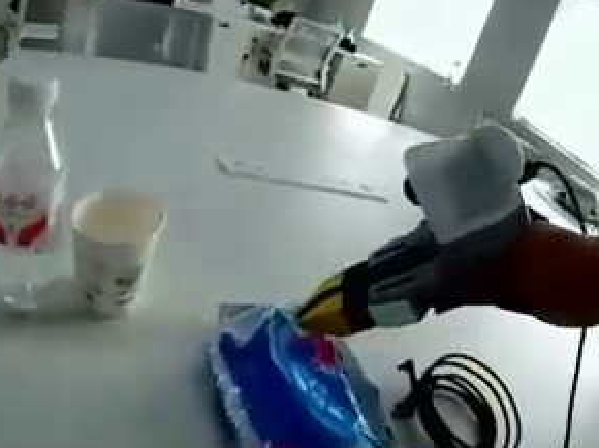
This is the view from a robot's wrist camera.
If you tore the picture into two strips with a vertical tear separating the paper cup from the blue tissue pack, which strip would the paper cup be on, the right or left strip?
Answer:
Left.
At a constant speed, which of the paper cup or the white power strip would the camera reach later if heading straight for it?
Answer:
The white power strip.
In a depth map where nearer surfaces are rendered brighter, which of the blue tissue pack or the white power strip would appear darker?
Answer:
The white power strip.
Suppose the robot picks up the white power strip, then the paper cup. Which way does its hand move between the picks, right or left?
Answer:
Left.
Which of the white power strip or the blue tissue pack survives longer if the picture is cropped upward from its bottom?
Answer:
The white power strip.
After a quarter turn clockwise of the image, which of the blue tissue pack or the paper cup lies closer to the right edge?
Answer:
The paper cup.
